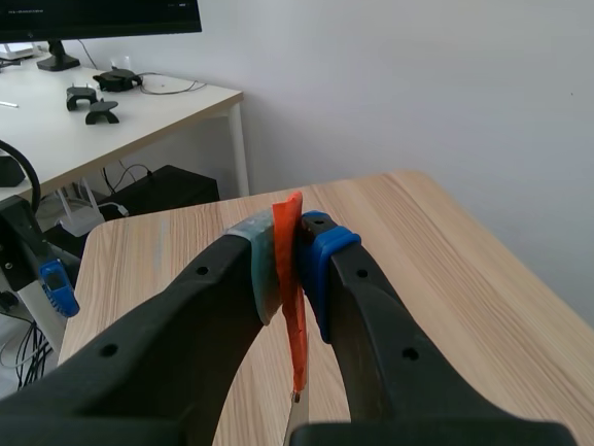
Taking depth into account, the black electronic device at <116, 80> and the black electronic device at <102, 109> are 194 mm apart.
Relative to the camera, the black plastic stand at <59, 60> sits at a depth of 1212 mm.
